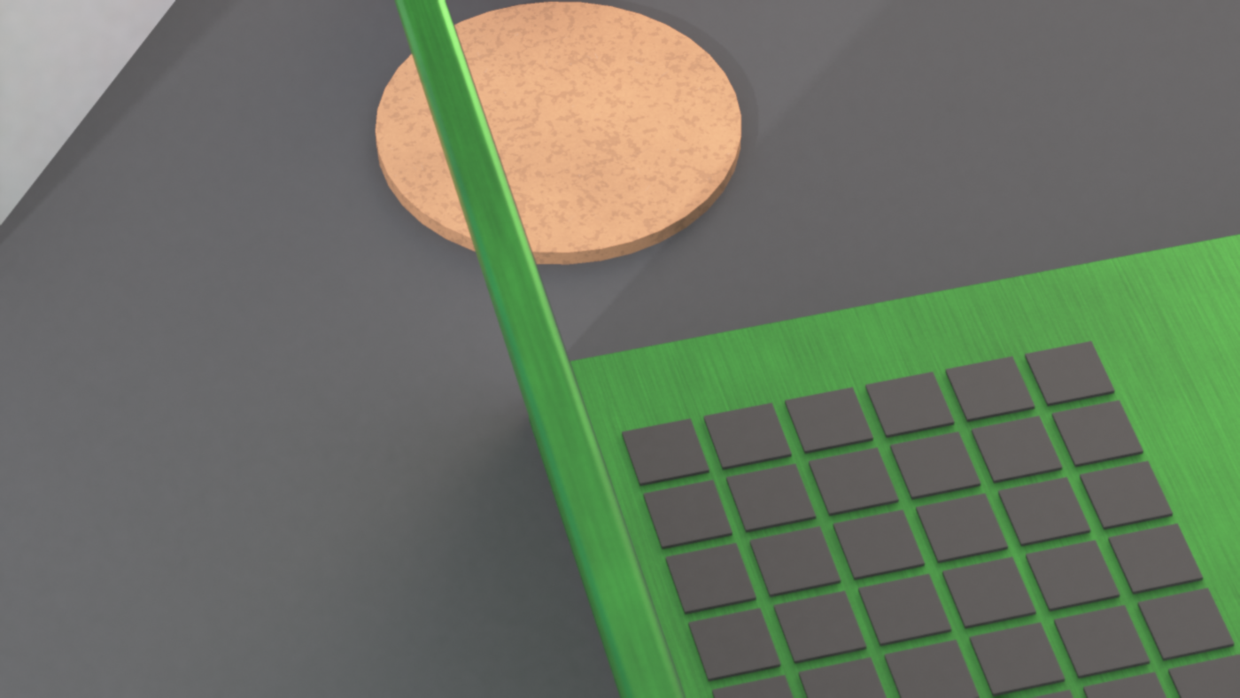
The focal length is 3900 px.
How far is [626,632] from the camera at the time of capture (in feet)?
1.943

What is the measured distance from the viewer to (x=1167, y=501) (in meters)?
0.861

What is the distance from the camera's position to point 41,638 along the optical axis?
850mm

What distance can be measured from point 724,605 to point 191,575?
0.392 feet

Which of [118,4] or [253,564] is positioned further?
[118,4]

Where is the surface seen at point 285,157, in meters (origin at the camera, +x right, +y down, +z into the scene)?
(-0.082, -0.047, 0.954)

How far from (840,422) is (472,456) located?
84 mm

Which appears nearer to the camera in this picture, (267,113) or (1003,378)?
(1003,378)

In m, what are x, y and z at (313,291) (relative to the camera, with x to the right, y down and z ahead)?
(-0.072, -0.014, 0.923)

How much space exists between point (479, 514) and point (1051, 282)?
0.146 meters

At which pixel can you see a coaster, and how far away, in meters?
(575, 129), 0.955 meters

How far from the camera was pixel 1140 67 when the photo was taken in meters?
0.976

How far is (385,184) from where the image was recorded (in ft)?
3.109

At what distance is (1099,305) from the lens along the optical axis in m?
0.902

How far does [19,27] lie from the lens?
0.916m

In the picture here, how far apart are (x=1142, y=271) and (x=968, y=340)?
47 mm

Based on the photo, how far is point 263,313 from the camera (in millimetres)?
918
